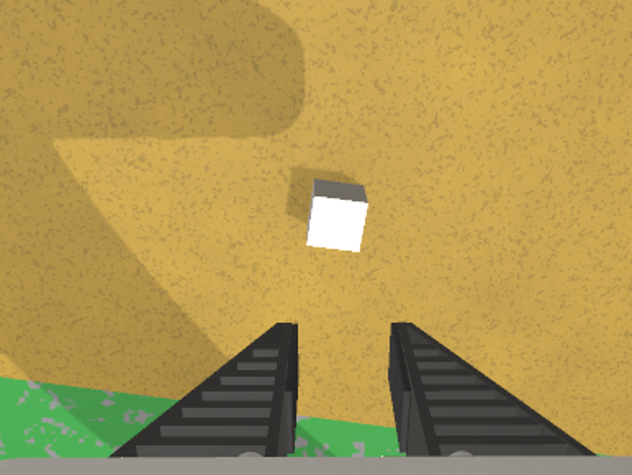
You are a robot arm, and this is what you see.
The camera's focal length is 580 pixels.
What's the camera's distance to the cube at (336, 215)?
About 242 mm

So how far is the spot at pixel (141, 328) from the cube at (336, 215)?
About 121 mm

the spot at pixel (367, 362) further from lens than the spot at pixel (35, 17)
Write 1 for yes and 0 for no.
1

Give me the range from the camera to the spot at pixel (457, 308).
About 288 mm

